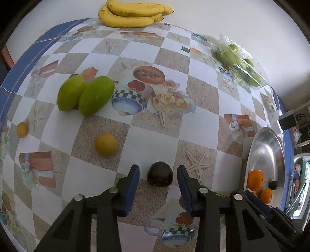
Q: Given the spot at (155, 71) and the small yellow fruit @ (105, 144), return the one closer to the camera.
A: The nearer one is the small yellow fruit @ (105, 144).
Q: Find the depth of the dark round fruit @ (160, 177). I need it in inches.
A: 4.7 in from the camera.
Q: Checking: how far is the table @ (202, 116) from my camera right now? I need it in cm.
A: That's 17.6 cm.
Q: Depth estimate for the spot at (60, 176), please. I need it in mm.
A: I'd estimate 111 mm.
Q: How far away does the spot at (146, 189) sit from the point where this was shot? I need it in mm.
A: Roughly 133 mm from the viewpoint.
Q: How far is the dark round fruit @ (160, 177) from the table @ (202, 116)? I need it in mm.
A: The distance is about 115 mm.
